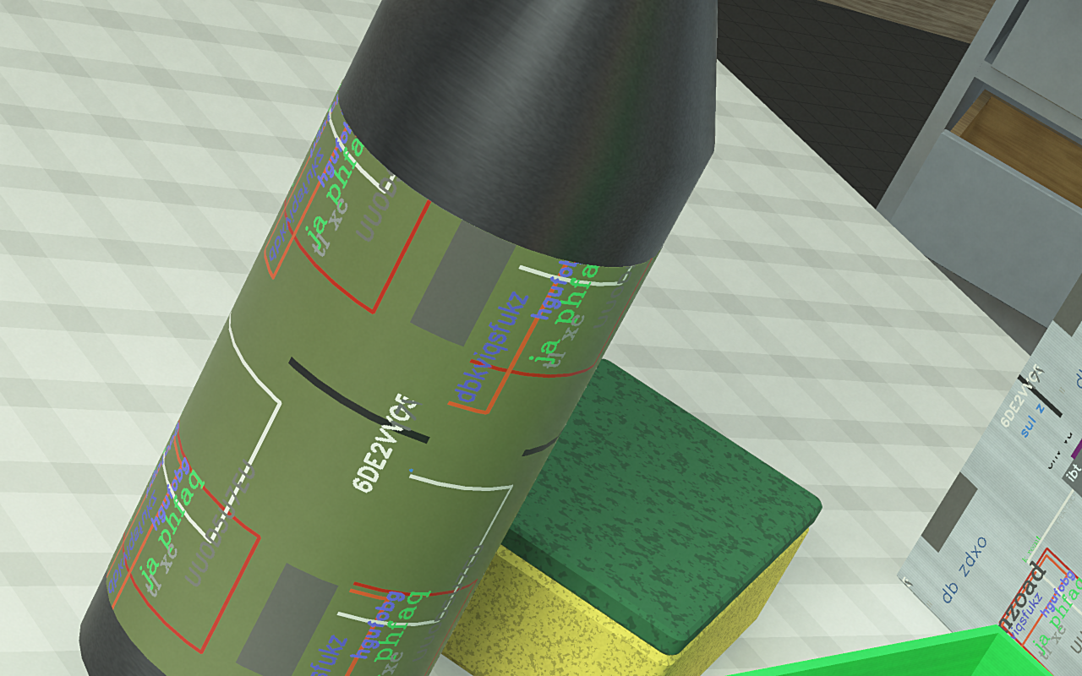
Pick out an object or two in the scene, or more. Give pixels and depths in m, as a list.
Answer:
- sponge [633,546]: 0.700 m

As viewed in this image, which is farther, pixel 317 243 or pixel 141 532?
pixel 141 532

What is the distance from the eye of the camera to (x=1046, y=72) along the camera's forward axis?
2433 millimetres

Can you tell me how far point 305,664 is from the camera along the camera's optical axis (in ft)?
2.00

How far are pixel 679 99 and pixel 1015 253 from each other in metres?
1.78

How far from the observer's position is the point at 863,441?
903 millimetres

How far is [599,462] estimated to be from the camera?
72.7cm

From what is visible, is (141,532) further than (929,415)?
No

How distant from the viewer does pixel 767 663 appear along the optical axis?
2.508 feet

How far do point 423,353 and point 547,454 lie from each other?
45mm

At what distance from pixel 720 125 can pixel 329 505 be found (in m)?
0.50

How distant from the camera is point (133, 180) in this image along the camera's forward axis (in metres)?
0.83

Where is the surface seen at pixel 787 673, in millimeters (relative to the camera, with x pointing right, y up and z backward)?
(47, -65, -605)

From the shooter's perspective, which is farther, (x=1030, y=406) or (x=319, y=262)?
(x=1030, y=406)

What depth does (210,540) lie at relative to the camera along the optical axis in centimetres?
60.5

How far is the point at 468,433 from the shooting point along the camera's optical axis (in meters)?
0.59

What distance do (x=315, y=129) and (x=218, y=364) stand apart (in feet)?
1.03

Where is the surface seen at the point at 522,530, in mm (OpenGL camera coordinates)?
(-4, -42, -683)
